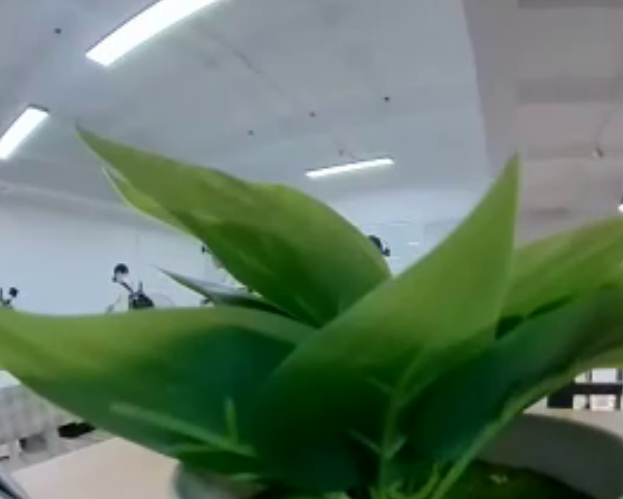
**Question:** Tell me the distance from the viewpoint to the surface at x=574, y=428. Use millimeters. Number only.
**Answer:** 81

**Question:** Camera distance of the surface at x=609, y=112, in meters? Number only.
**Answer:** 3.460

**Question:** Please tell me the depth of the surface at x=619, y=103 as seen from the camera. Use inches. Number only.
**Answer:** 129.4

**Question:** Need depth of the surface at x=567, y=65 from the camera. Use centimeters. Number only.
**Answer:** 316.3

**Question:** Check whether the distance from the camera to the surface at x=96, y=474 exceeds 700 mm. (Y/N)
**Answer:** N.

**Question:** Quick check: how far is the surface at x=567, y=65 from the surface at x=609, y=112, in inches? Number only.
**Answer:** 38.4

